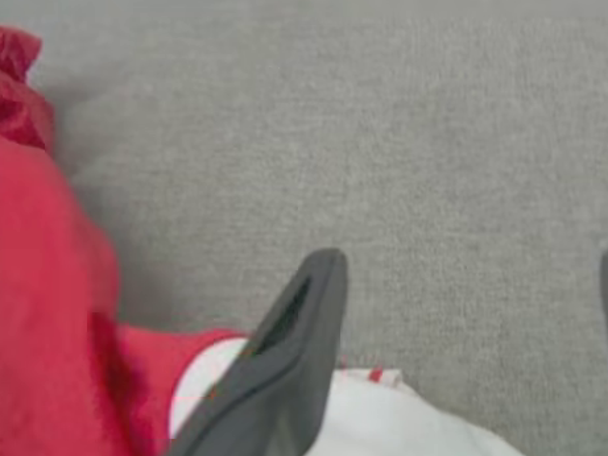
Q: Is the surface at (453,27) more in the foreground than the surface at (356,186)?
A: nope
Q: Is the surface at (118,108) more in the foreground than the surface at (230,405)?
A: nope
Q: Is the surface at (322,119) more in the foreground than the surface at (369,340)?
A: nope
Q: The surface at (580,16): less than 0.45m from camera?
A: yep
Q: Can you estimate how far the surface at (356,186) is from the surface at (369,340) in m?
A: 0.062
Q: If you measured straight from the surface at (580,16) to the surface at (230,405) with a ruler, what would you get in m?
A: 0.256
Q: Based on this photo, what's the distance between the surface at (118,108) and the surface at (322,119) in m?
A: 0.090
